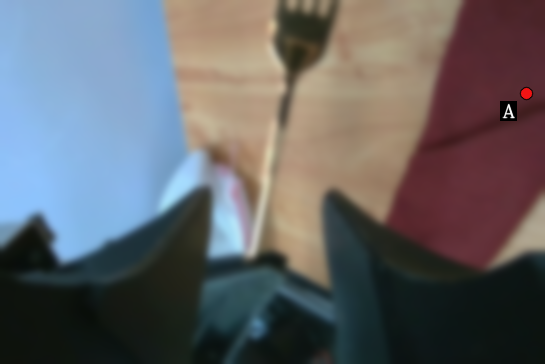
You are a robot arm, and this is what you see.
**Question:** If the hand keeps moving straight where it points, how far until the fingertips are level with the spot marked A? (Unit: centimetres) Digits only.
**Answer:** 9.0

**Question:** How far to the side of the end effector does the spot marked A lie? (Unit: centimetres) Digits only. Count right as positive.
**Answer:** +15.9

